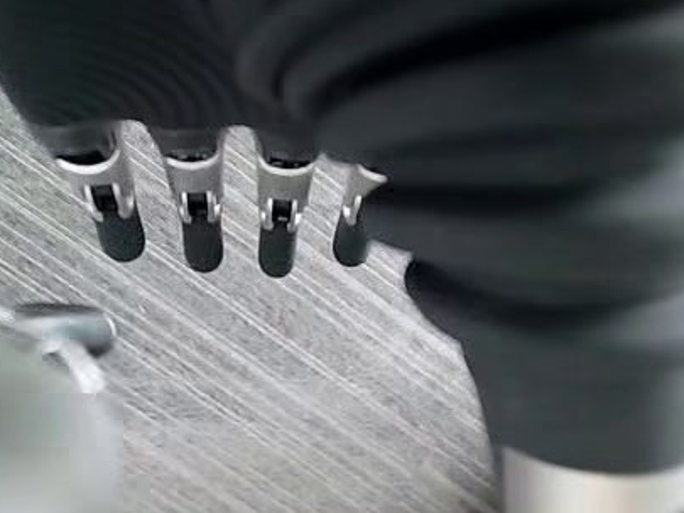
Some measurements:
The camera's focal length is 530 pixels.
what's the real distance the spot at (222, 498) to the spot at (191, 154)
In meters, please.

0.559 meters

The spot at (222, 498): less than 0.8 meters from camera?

Yes

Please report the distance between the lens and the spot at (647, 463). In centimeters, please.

6.9 centimeters

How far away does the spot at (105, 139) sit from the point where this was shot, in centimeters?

13.0 centimeters

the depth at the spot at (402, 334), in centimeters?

66.5 centimeters

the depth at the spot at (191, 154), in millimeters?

154 millimeters

